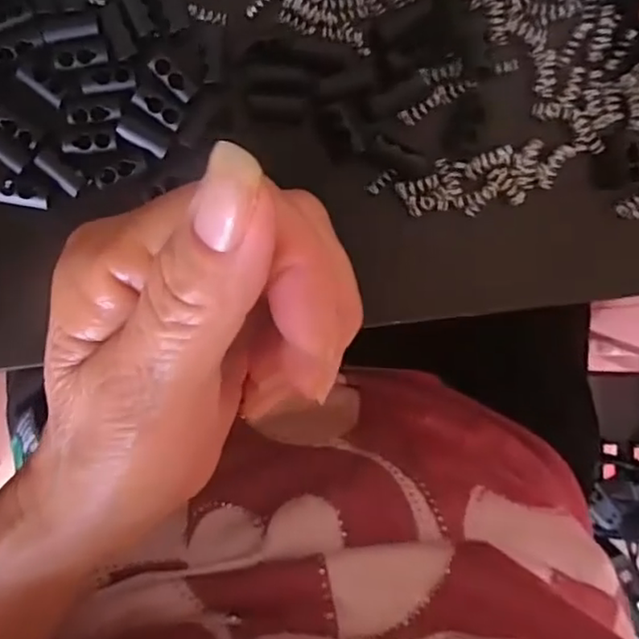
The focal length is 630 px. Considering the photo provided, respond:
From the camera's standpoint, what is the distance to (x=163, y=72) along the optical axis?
0.185 metres

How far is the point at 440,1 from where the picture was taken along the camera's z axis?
0.197 meters

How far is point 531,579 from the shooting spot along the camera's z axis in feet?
0.943

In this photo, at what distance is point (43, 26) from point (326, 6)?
90 mm

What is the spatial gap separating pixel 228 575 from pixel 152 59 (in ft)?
0.696

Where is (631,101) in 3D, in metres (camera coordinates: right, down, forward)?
(0.094, -0.070, 0.212)

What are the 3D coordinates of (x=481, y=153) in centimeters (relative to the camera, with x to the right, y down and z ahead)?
(4.9, -5.4, 20.8)

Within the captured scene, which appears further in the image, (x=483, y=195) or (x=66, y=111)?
(x=483, y=195)

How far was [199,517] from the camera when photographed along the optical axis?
294mm

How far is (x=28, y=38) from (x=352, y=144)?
10.9cm

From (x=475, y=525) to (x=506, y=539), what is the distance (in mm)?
17

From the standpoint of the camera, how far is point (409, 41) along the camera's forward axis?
0.650 ft

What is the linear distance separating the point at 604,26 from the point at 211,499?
0.788ft

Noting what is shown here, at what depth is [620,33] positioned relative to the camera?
0.676 feet

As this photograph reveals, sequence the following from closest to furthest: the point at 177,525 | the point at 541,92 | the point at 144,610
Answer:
the point at 541,92 < the point at 144,610 < the point at 177,525

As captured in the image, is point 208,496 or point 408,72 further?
point 208,496

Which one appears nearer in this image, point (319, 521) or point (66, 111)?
point (66, 111)

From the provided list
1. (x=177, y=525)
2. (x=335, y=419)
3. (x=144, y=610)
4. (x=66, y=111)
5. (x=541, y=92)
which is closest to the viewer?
(x=66, y=111)

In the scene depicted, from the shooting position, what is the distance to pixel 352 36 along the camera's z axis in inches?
7.67

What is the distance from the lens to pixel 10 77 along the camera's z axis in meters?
0.178

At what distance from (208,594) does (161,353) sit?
0.183m

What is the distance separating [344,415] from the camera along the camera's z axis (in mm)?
334

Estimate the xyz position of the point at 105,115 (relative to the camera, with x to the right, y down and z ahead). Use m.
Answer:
(-0.069, -0.065, 0.185)
